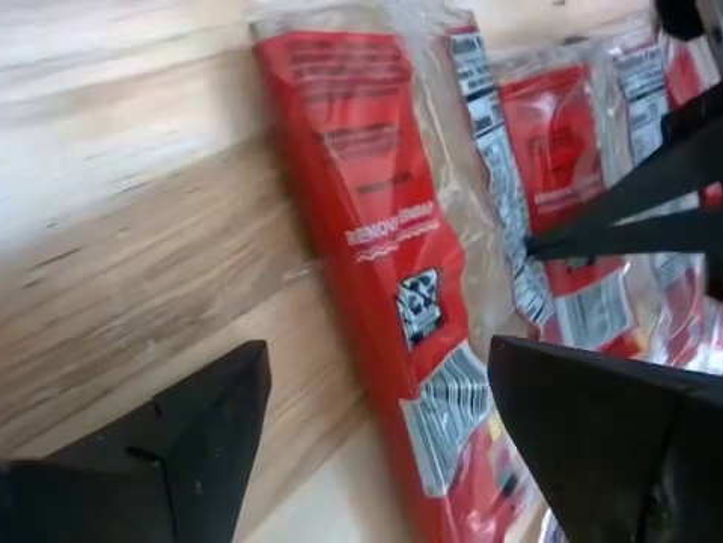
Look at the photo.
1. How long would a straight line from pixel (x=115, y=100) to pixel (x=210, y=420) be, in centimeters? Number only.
6.2
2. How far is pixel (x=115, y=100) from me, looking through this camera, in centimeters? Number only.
8.9
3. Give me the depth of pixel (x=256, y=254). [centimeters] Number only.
10.7
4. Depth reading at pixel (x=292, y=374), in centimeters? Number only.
11.2
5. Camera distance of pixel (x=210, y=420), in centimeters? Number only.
7.4
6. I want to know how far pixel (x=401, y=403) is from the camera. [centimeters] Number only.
12.3
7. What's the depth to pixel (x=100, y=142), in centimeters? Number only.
8.7
